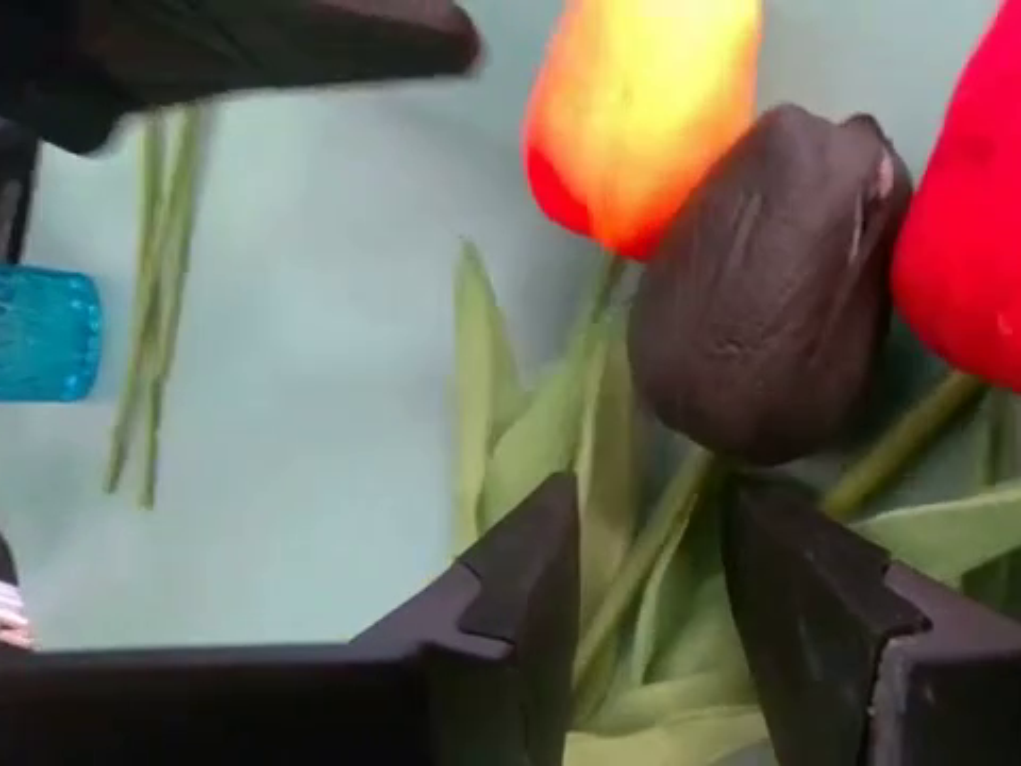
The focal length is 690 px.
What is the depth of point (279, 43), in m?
0.080
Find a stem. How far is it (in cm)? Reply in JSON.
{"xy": [915, 433], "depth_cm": 9.2}
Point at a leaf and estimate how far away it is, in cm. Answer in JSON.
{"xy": [490, 394], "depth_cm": 14.4}
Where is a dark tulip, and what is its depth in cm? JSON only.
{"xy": [760, 320], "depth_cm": 8.1}
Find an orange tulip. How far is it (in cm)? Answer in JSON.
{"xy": [641, 96], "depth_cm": 9.0}
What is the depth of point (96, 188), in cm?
30.5
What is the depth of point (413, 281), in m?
0.169
